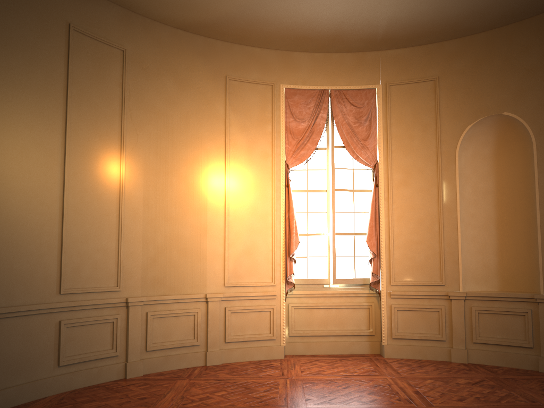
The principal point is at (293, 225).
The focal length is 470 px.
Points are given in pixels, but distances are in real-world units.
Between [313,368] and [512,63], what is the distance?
4518 millimetres

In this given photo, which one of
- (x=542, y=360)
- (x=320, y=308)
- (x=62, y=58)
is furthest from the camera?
(x=320, y=308)

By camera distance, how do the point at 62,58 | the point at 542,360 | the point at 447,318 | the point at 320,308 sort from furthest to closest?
the point at 320,308 > the point at 447,318 > the point at 542,360 > the point at 62,58

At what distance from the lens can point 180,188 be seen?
232 inches

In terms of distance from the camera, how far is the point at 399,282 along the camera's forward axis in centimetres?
634

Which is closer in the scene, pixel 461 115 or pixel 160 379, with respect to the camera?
pixel 160 379

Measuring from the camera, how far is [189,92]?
6056 mm

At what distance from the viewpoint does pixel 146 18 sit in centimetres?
574

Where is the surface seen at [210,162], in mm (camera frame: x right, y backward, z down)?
(-1083, -6140, -827)

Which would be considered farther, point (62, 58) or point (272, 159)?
point (272, 159)

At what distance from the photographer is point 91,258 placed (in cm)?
503

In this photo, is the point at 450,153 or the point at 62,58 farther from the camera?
the point at 450,153

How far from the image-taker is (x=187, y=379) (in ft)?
17.0

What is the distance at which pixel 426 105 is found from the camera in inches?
253

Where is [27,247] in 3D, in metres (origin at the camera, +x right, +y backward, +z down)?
(-2.50, -4.43, 0.21)

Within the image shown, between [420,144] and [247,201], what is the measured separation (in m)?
2.47

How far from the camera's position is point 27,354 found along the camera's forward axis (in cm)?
439

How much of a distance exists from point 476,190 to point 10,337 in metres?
5.66

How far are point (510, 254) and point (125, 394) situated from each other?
4.94 meters

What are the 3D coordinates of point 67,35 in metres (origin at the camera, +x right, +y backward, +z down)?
(-2.36, -4.92, -1.99)

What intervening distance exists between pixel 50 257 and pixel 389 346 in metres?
4.23

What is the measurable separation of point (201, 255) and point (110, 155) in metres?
1.61

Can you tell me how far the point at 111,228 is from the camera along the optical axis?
5.25m
